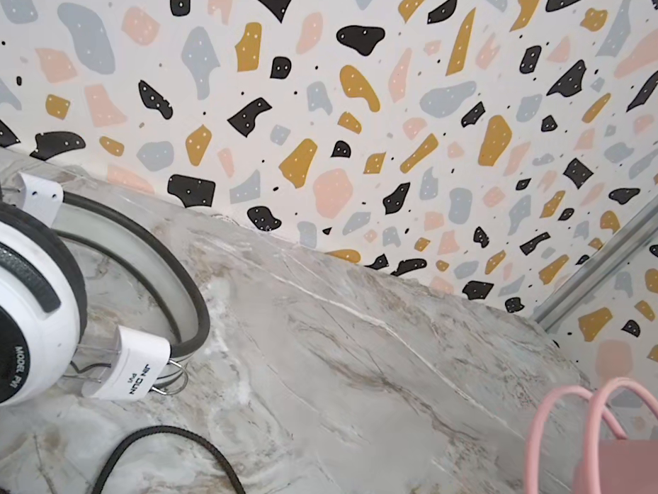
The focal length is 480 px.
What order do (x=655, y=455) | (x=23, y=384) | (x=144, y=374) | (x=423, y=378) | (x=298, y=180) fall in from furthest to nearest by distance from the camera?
(x=298, y=180), (x=423, y=378), (x=655, y=455), (x=144, y=374), (x=23, y=384)

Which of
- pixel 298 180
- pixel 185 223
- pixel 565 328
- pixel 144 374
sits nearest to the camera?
pixel 144 374

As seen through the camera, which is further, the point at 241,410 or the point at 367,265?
the point at 367,265

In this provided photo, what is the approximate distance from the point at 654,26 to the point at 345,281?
427 millimetres

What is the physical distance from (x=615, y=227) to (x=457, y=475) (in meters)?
0.587

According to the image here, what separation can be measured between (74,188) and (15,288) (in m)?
0.266

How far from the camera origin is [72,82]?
1.439 ft

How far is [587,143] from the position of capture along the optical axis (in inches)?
29.35

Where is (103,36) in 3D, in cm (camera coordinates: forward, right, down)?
(43.2, -20.6, -17.7)

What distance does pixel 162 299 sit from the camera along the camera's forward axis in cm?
35.9

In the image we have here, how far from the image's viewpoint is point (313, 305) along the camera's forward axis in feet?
1.657

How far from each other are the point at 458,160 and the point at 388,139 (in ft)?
0.361

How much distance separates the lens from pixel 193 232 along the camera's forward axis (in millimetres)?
479

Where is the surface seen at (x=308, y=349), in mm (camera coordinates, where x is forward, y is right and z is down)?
(434, -20, 88)

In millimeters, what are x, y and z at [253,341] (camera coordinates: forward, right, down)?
(396, -65, 75)

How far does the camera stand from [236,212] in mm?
588

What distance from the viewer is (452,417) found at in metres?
0.487

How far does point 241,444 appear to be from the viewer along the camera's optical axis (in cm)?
30.1

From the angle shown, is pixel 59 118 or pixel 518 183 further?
pixel 518 183

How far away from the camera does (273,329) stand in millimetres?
426

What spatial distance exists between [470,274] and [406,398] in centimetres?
38.3

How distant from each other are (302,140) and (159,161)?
163mm
